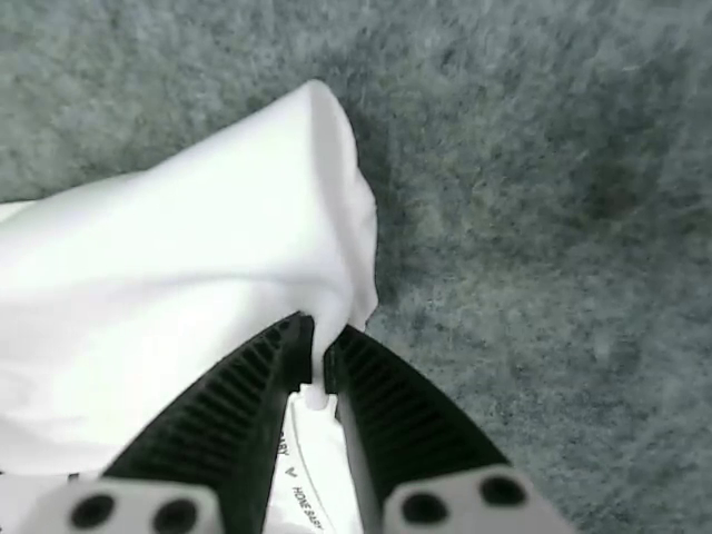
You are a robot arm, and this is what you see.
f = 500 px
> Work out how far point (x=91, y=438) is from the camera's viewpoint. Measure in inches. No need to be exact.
Roughly 6in.
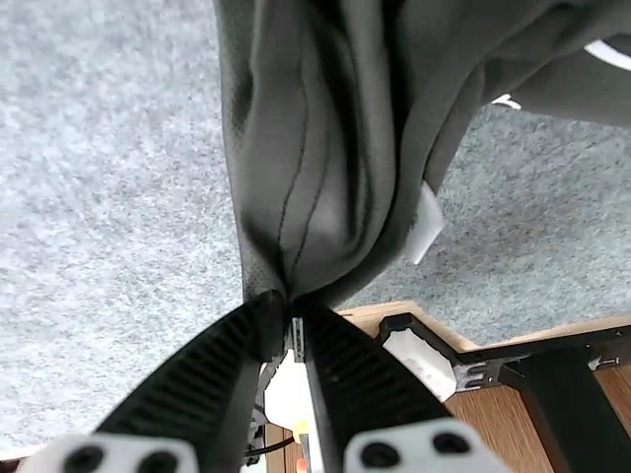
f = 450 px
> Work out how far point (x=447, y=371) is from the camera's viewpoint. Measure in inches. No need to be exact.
Roughly 10in.
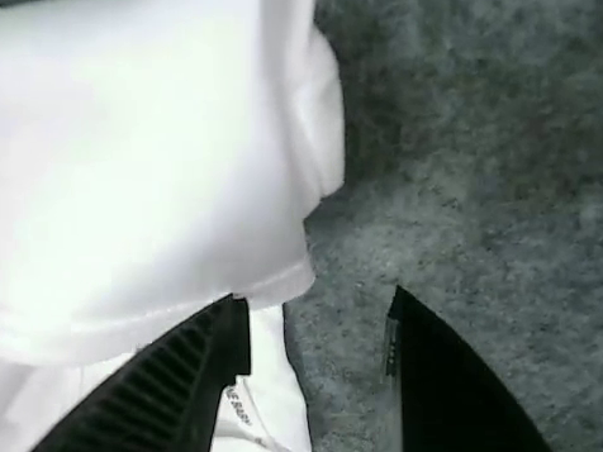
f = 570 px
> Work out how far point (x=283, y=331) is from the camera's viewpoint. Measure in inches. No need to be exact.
Roughly 7in.
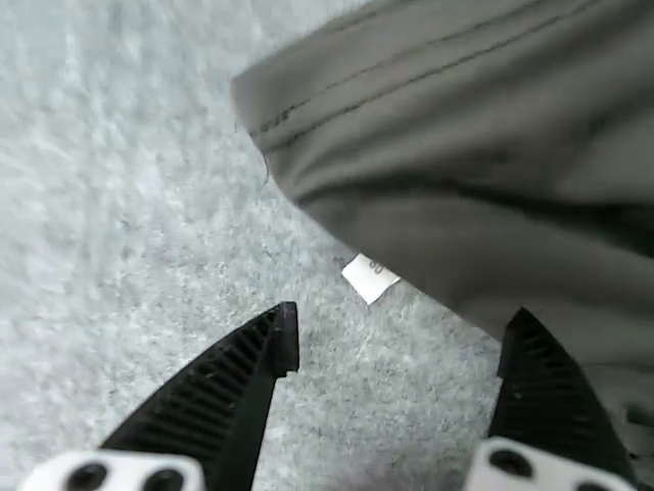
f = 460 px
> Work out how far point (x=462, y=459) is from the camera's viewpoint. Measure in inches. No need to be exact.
Roughly 7in.
